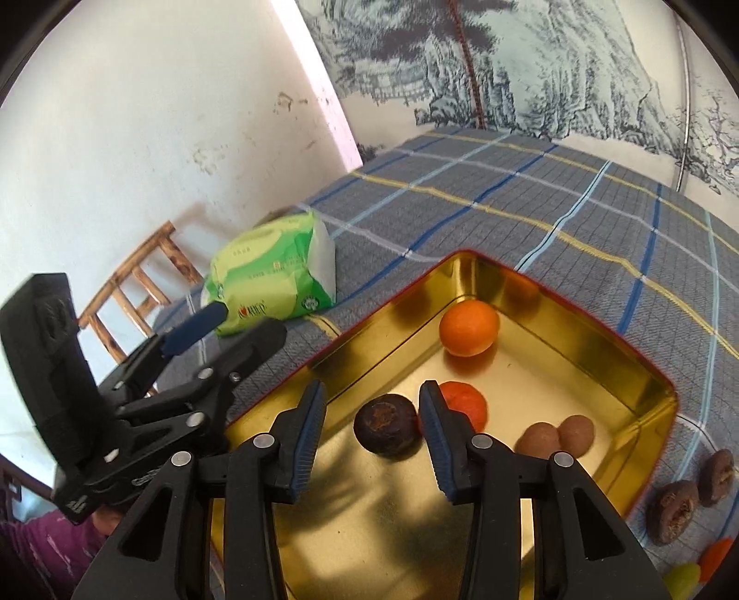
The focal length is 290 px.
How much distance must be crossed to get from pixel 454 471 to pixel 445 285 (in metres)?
0.143

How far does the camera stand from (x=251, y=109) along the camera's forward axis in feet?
2.214

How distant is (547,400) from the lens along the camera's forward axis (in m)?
0.148

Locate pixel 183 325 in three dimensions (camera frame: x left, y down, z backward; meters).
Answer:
(0.133, 0.008, -0.170)

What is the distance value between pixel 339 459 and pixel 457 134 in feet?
1.940

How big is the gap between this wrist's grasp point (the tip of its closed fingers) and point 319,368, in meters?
0.047

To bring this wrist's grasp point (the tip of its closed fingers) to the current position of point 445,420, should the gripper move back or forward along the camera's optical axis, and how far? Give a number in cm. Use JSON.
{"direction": "back", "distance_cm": 4.2}

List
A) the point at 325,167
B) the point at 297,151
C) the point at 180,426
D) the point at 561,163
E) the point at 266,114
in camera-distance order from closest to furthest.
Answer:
the point at 180,426, the point at 561,163, the point at 266,114, the point at 297,151, the point at 325,167

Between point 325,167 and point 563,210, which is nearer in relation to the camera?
point 563,210

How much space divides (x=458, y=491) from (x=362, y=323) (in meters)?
0.115

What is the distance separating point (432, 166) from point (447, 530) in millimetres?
444

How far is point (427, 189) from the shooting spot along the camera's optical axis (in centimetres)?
34.7

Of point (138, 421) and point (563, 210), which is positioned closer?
point (138, 421)

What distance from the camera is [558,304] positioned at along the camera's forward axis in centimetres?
13.7

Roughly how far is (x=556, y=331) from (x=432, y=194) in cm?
24.8

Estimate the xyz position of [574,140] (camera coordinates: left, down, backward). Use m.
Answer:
(-0.435, -0.368, -0.403)

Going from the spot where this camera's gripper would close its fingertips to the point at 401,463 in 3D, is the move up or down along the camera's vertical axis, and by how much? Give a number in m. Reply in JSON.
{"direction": "down", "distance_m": 0.054}

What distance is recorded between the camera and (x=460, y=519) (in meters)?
0.122

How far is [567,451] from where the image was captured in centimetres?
11.1

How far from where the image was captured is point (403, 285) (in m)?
0.238

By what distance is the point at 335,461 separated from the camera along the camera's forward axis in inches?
6.48

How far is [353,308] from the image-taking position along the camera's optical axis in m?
0.220

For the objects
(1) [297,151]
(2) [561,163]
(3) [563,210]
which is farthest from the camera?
(1) [297,151]

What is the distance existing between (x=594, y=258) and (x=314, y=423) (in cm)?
26.6

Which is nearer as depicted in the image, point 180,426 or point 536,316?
point 180,426

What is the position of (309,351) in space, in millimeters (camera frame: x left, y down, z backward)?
(45, 28, -205)

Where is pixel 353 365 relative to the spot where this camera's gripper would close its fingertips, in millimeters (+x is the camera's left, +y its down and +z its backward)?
(12, -3, -53)
